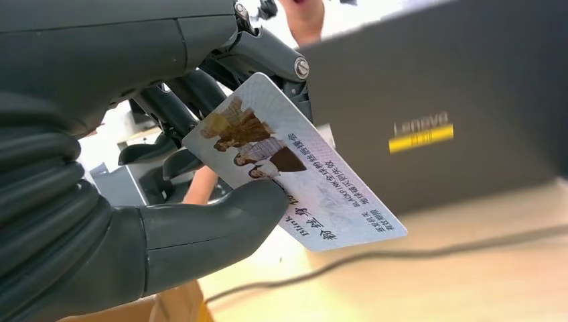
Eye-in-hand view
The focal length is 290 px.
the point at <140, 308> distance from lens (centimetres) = 23.2
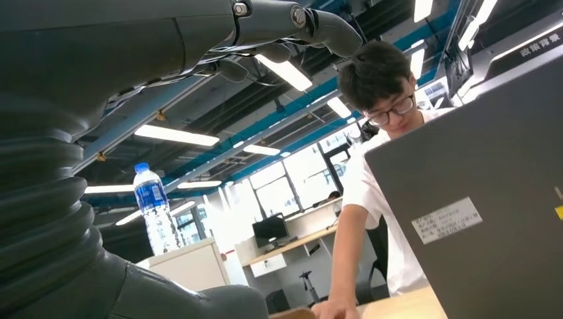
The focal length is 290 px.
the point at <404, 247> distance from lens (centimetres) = 86.1
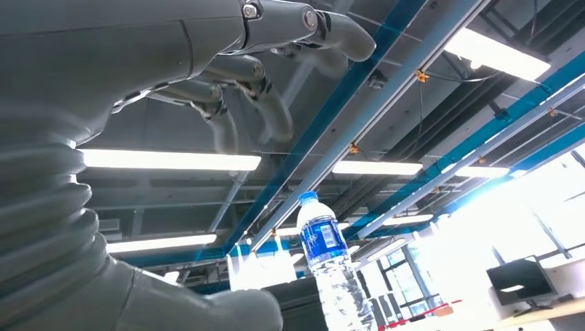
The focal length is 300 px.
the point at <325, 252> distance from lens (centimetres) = 43.0
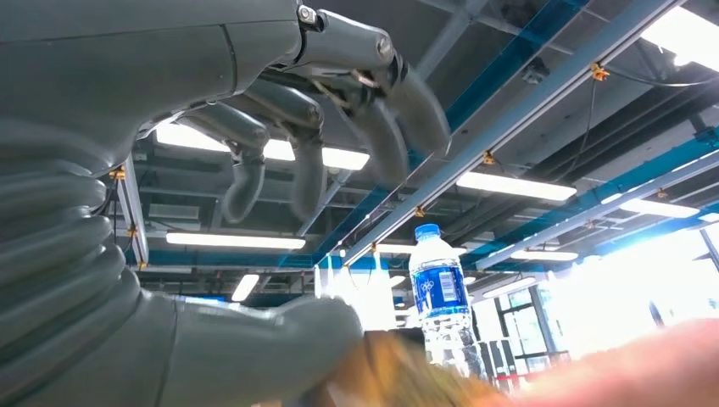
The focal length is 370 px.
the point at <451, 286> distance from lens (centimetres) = 43.0
